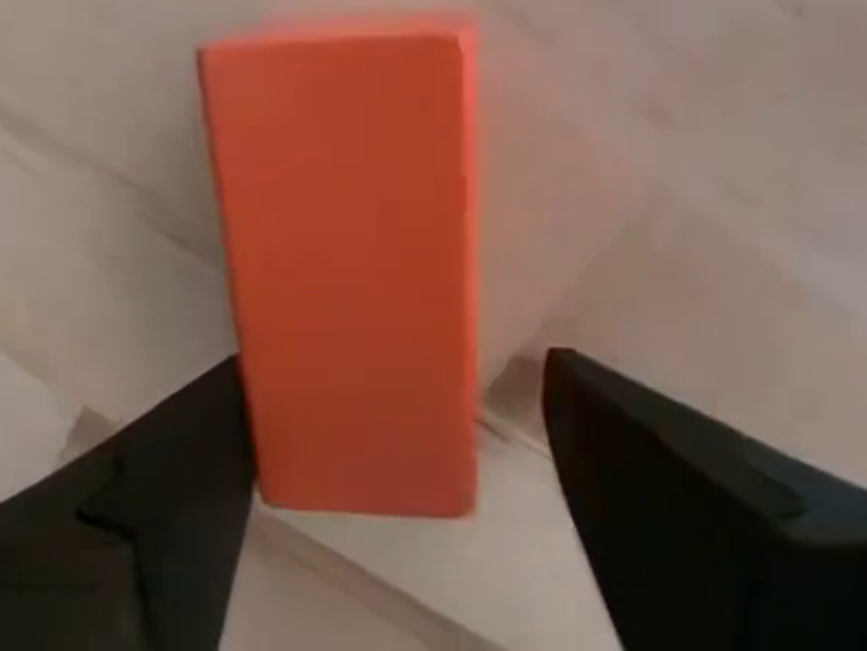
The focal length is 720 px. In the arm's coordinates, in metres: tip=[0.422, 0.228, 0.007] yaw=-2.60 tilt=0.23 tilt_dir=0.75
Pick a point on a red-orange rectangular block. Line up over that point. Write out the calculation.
Red-orange rectangular block: pixel (337, 100)
Where the gripper would land: (413, 378)
Error right in the picture ≈ -0.006 m
Error up in the picture ≈ 0.047 m
Picture right, in the arm's axes = (cos(yaw), sin(yaw)) = (cos(-2.60), sin(-2.60)) = (-0.857, -0.516)
Picture up, in the arm's axes = (-sin(yaw), cos(yaw)) = (0.516, -0.857)
Move = error right × picture right + error up × picture up = -0.006 × (-0.857, -0.516) + 0.047 × (0.516, -0.857) = (0.029, -0.037) m
New position = tip + move = (0.422, 0.228) + (0.029, -0.037) = (0.451, 0.191) m
Length of the move = √(0.029² + (-0.037)²) = 0.047 m
Lined up before moving (within 0.02 m)? 0.047 ≥ 0.02, so no
